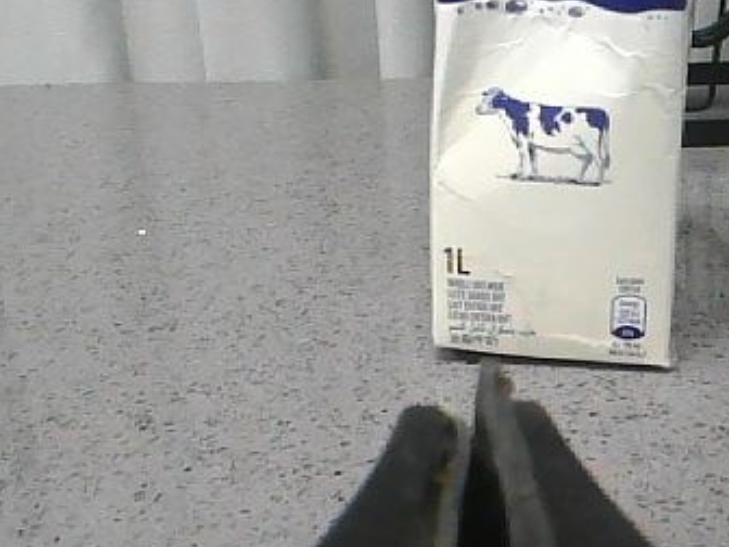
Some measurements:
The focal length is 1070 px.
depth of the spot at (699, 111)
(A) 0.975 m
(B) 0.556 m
(B)
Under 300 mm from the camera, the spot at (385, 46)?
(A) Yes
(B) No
(B)
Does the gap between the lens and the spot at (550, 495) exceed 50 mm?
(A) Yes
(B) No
(A)
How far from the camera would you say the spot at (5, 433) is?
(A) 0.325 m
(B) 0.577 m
(A)
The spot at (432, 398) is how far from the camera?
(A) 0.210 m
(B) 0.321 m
(B)
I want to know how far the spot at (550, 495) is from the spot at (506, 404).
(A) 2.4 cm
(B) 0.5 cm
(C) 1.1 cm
(A)
